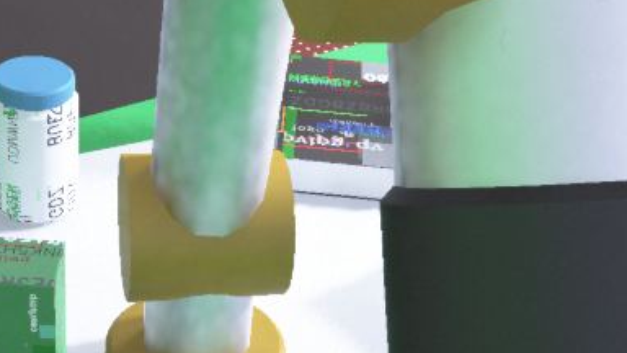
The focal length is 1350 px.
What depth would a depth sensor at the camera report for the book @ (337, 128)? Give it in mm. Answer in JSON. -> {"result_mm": 1109}
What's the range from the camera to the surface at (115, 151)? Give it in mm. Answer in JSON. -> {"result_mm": 1107}
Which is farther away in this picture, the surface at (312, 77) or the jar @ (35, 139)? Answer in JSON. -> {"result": "surface at (312, 77)"}
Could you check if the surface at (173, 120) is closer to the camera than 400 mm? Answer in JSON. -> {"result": false}
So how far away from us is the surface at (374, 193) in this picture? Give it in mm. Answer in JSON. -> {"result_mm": 1081}
